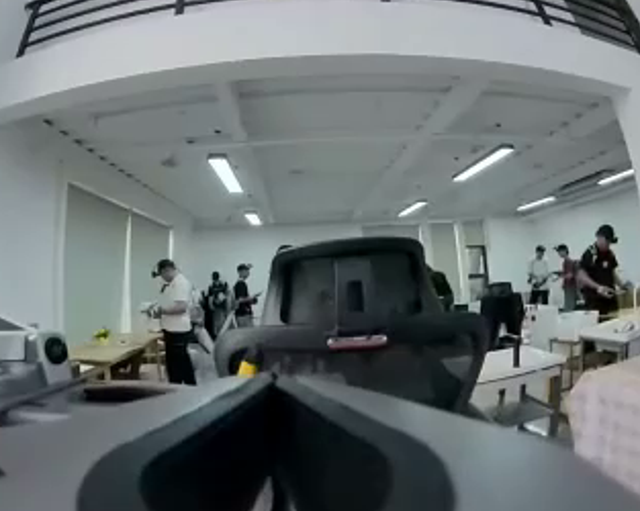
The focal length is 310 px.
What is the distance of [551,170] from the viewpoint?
421.5 centimetres

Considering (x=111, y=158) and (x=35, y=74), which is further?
(x=111, y=158)

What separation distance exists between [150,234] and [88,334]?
1.683 meters

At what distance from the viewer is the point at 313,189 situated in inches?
171.53

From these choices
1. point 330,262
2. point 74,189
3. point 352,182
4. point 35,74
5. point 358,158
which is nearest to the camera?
point 330,262

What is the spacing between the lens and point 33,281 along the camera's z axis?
6.595 feet

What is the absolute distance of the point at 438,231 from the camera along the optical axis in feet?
15.203

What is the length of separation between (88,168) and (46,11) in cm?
164.0

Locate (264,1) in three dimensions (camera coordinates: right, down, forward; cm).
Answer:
(-35.1, -177.5, 172.9)

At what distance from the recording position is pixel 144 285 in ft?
12.538

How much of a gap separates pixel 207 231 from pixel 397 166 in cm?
283.5

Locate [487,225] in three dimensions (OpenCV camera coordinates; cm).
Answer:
(256.2, -41.8, 446.1)

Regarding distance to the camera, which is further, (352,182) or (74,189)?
(352,182)

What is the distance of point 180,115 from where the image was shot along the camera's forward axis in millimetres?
2340

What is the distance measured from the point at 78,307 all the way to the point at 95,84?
228.2cm

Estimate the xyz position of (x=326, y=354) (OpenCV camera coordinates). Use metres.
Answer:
(0.012, 0.170, 0.521)

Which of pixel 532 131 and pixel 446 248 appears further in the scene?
pixel 446 248

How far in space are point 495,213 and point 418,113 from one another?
8.516ft

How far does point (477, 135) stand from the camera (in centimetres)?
302.7

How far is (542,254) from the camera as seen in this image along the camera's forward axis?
13.549ft

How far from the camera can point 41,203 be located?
2091mm

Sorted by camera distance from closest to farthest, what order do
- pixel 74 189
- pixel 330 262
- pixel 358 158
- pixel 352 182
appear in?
pixel 330 262 < pixel 74 189 < pixel 358 158 < pixel 352 182

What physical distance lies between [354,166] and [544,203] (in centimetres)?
324.0
